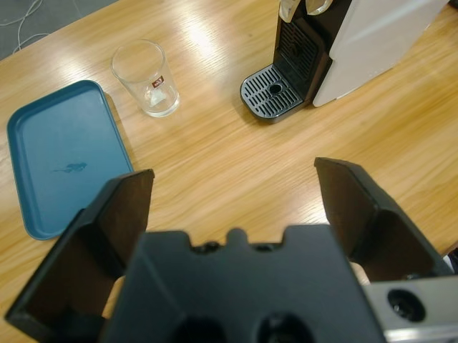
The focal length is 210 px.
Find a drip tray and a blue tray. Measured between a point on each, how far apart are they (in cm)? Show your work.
Drip tray: at (268, 94), depth ≈ 32.9 cm
Blue tray: at (67, 150), depth ≈ 34.1 cm
Gap in the image plane ≈ 33.2 cm
Depth gap = 34.1 - 32.9 = 1.2 cm
Straight-line distance = √(gap in the image plane² + depth gap²) = √(33.2² + 1.2²) = 33.2 cm
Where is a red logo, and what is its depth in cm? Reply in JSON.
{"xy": [159, 81], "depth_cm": 28.6}
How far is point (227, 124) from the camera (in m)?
0.345
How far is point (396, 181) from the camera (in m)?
0.312
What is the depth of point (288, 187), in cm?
31.5
